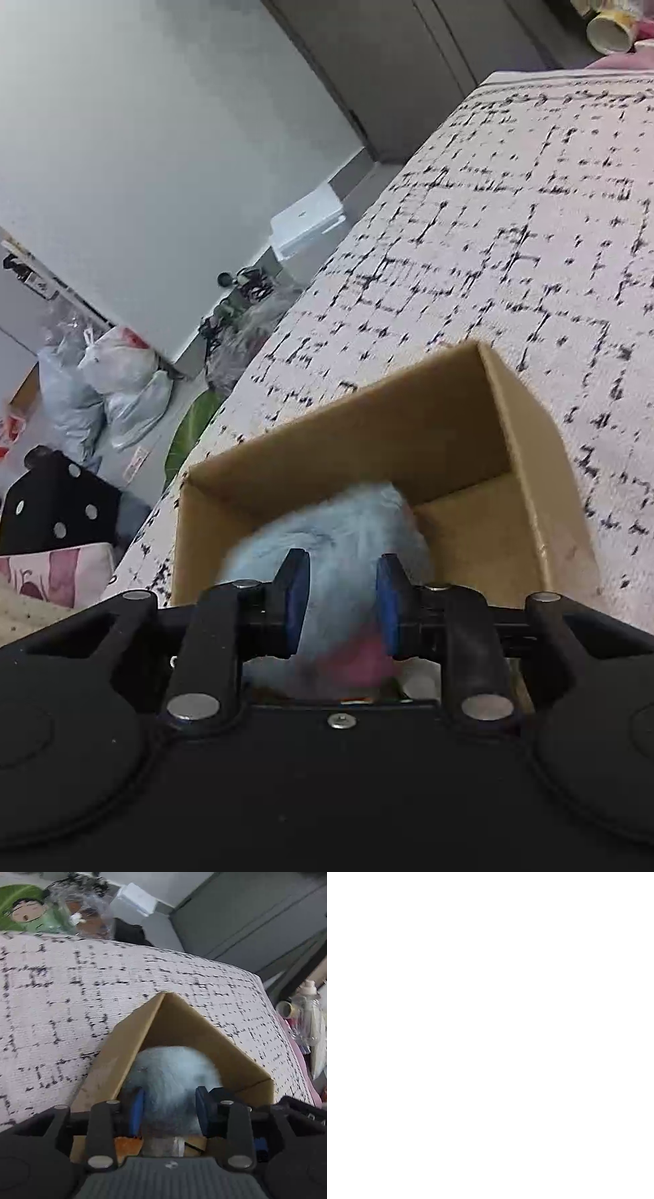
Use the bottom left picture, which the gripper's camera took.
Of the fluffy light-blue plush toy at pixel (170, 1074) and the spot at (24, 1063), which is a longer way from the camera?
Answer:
The spot at (24, 1063)
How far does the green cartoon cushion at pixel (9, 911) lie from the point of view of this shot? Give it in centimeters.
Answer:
69.4 cm
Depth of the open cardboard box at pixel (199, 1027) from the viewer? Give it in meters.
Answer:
0.218 m
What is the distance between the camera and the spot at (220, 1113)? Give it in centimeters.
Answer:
10.1 cm
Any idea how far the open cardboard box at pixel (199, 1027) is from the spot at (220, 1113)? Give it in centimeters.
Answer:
12.5 cm
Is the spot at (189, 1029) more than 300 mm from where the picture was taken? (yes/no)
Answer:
No
